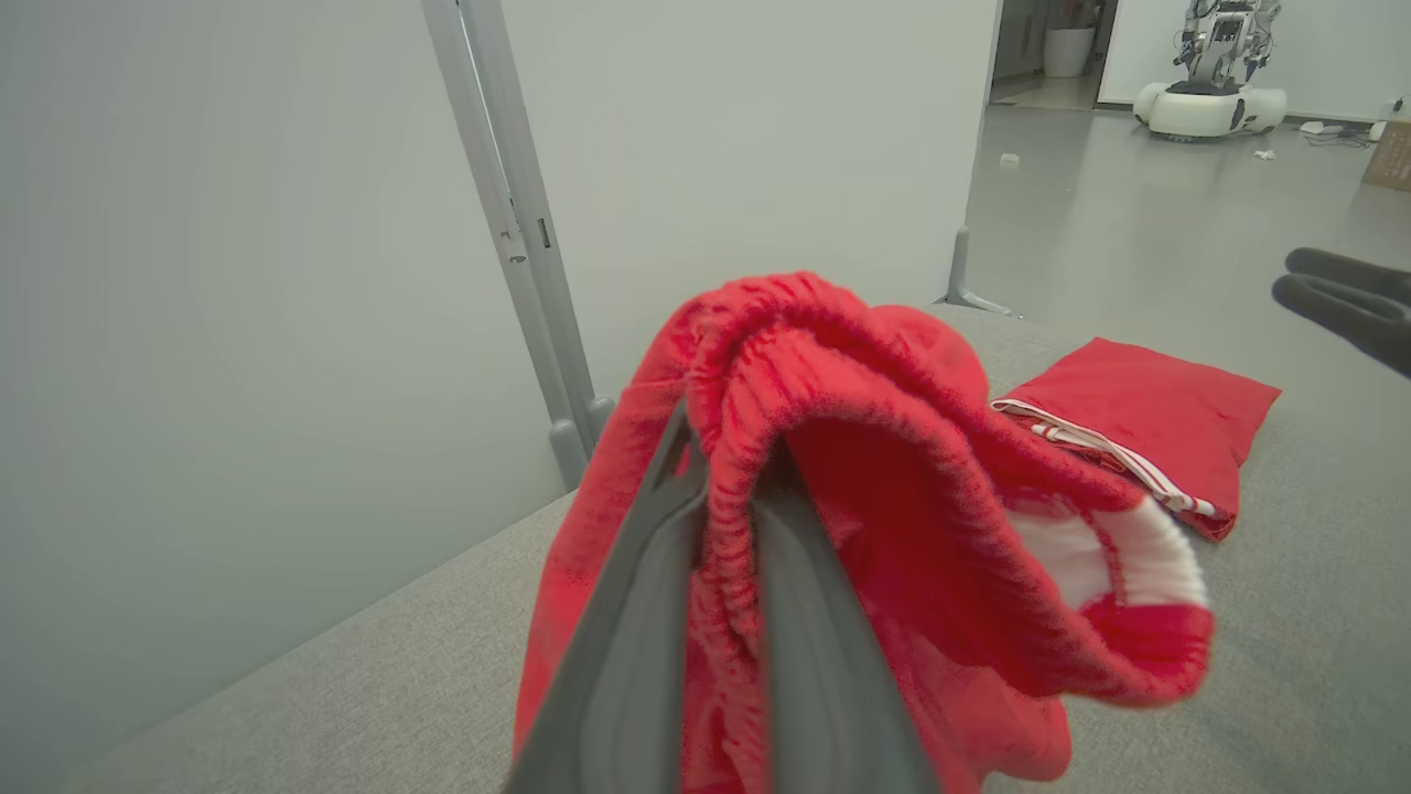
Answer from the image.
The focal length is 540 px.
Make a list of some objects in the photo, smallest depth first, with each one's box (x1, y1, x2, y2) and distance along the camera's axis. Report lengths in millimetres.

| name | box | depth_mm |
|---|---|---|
| folded red garment | [993, 339, 1281, 541] | 391 |
| white mobile robot | [1133, 0, 1288, 140] | 2618 |

